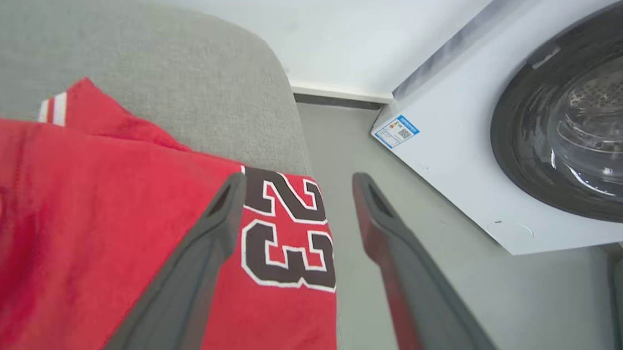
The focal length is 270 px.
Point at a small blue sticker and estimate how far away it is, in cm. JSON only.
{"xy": [397, 131], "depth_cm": 71.4}
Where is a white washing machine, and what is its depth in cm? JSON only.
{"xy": [451, 163], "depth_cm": 71.6}
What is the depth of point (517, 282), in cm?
80.1
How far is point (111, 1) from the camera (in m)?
0.25
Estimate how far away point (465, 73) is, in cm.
54.7
